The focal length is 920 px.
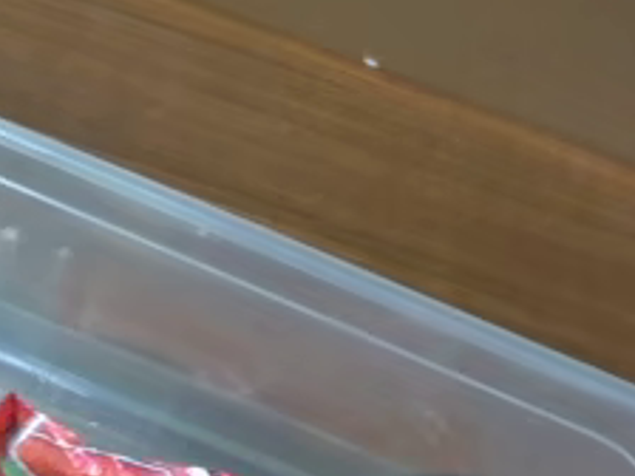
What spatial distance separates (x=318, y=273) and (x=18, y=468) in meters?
0.108

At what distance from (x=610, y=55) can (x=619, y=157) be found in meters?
0.052

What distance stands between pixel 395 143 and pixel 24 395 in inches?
7.01

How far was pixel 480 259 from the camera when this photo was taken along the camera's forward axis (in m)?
0.358

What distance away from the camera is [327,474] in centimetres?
29.0

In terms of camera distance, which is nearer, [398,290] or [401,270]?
[398,290]

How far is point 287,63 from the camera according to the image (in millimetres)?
382

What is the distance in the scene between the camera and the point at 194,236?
212mm

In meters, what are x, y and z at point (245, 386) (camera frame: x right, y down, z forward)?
(-0.022, 0.043, 0.269)

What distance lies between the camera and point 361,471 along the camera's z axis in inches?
11.44

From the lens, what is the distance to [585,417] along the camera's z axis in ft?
0.695

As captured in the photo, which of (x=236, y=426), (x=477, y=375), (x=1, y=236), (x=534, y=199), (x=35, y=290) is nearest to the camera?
(x=477, y=375)

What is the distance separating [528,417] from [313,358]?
0.051 m

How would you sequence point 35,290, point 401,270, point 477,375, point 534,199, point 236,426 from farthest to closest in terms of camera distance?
point 534,199 > point 401,270 > point 236,426 > point 35,290 > point 477,375

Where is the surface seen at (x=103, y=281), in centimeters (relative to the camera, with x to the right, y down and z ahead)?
(-5.7, 1.2, 24.3)

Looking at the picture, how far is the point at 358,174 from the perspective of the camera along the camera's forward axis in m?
0.364

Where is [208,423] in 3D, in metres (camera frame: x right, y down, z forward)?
(-0.034, 0.057, 0.287)

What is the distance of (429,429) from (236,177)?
0.443 feet

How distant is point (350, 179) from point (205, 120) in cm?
5.9

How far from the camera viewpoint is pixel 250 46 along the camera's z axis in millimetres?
381

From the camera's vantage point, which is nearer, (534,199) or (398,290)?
(398,290)

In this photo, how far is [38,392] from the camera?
27.8 cm

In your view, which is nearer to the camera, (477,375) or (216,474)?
(477,375)
